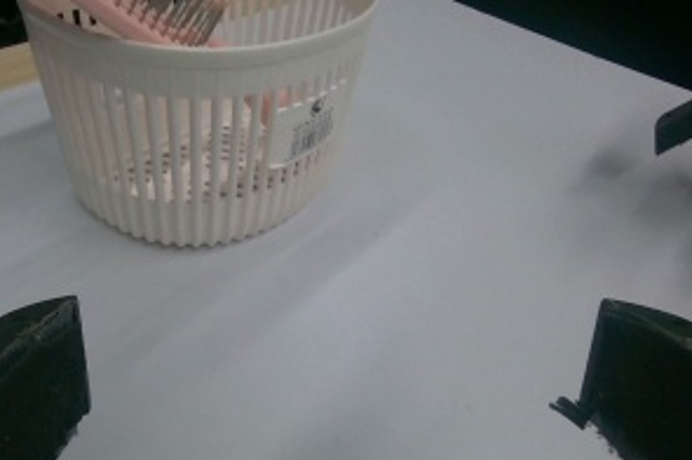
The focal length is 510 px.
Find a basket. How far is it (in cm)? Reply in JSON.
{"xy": [202, 130], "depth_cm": 19.9}
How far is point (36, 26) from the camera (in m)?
0.186
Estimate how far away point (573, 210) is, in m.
0.318
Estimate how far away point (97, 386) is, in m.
0.196
